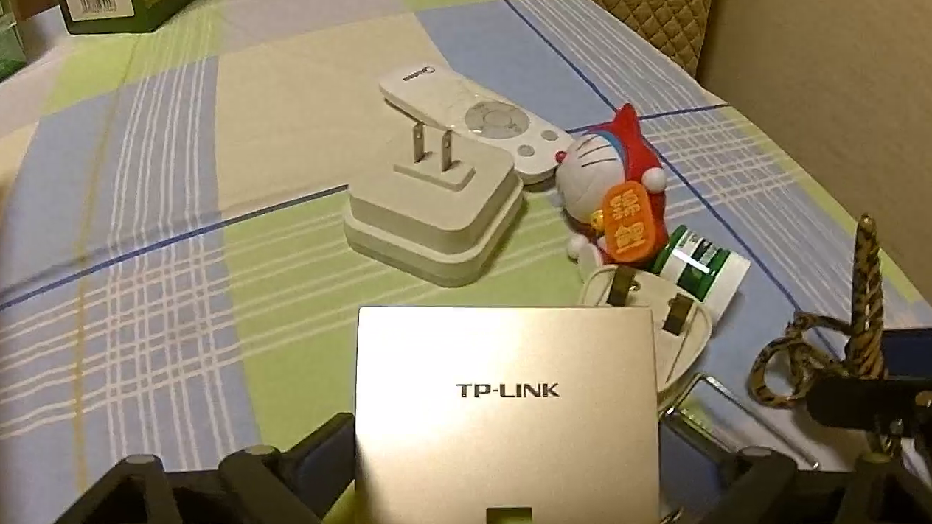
The estimated width of the white plug adapter at (439,201) is 62 mm.
